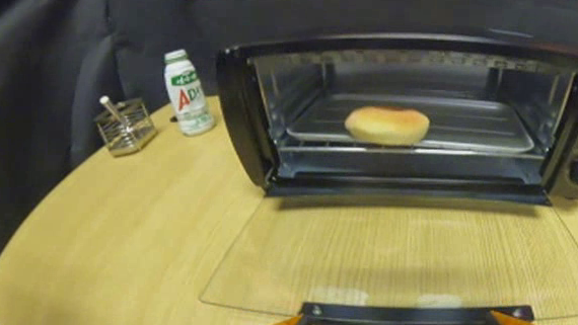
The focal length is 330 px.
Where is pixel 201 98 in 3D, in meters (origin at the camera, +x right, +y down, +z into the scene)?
(-0.171, -0.138, 0.602)

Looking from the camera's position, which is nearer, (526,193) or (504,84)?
(526,193)

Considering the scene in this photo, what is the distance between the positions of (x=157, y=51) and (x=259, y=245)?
1.024 meters

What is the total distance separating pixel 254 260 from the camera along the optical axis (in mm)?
290

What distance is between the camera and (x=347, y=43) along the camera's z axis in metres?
0.243

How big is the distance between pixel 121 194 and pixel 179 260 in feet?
0.700

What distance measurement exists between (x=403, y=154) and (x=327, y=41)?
0.135 metres

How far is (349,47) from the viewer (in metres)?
0.244

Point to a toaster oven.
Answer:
(429, 119)

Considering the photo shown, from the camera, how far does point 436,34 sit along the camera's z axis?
218 millimetres

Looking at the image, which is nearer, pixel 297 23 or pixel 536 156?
pixel 536 156

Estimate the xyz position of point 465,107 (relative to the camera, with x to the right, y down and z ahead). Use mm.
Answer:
(208, -84, 358)

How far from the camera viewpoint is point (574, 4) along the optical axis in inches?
19.66

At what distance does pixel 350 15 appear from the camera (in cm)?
77.5

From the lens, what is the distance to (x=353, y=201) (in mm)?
328

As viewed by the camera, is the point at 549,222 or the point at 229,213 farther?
the point at 229,213

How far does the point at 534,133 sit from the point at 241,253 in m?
0.316

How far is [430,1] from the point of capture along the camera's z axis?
0.674 m
